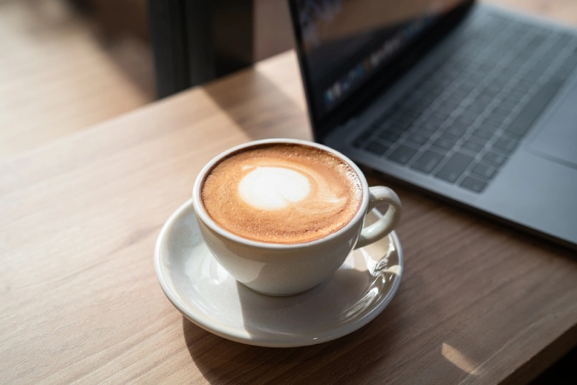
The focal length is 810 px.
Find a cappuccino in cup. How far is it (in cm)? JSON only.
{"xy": [286, 213], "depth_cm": 45.8}
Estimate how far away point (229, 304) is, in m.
0.468
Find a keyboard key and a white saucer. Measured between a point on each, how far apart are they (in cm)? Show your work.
Keyboard key: pixel (534, 108), depth ≈ 70.4 cm
White saucer: pixel (272, 312), depth ≈ 46.5 cm
Gap in the image plane ≈ 26.3 cm
Depth gap = 70.4 - 46.5 = 23.9 cm
Straight-line distance = √(gap in the image plane² + depth gap²) = √(26.3² + 23.9²) = 35.5 cm
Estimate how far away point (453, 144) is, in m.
0.640
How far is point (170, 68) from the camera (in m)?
0.800
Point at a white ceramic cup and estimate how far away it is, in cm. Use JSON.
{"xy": [298, 256], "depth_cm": 43.3}
